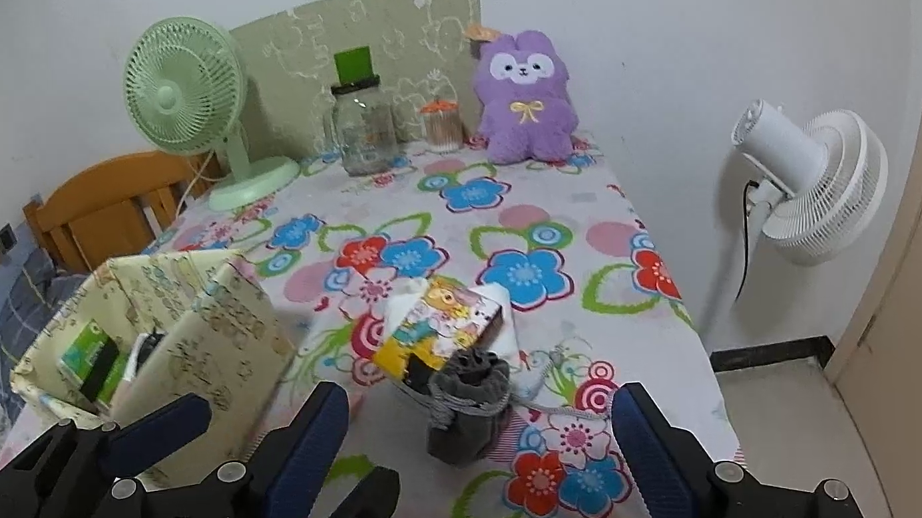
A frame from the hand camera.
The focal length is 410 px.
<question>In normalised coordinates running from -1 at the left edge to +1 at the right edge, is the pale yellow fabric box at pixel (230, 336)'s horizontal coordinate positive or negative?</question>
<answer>Negative</answer>
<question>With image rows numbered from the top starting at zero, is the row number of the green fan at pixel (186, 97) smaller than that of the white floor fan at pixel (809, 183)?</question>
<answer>Yes</answer>
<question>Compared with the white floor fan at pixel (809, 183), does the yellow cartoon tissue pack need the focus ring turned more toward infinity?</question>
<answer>No</answer>
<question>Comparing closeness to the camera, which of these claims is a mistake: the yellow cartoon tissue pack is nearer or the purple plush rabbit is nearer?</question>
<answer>The purple plush rabbit is nearer</answer>
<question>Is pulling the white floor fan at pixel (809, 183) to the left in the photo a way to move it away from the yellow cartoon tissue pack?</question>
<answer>No</answer>
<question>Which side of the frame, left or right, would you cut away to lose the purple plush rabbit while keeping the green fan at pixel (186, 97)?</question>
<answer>Right</answer>
